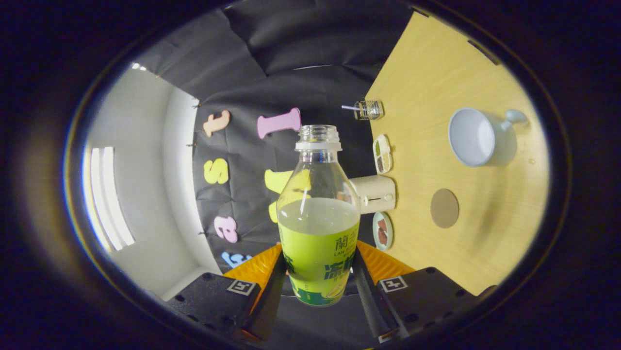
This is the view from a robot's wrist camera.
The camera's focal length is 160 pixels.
uncapped bottle visible: yes
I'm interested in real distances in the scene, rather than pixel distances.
spatial distance the point at (269,97) to the point at (266,257): 96 centimeters
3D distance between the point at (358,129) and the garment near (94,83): not in the image
depth reading for the point at (296,102): 77 centimeters
